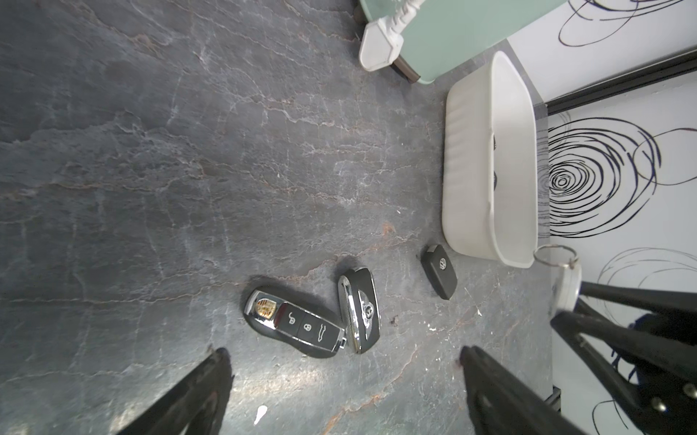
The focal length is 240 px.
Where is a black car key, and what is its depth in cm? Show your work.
Pixel: (440, 276)
Edges: (428, 247), (452, 295)
Size in pixels = √((452 − 428)² + (295 − 247)²) = 54 px
Real size ≈ 6.6 cm
Depth = focal length × real size ÷ size in pixels = 240 × 6.6 ÷ 54 = 29.3 cm
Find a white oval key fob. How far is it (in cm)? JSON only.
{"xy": [565, 289], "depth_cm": 17.4}
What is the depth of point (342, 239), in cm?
21.2
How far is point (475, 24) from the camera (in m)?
0.200
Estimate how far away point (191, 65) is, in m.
0.148
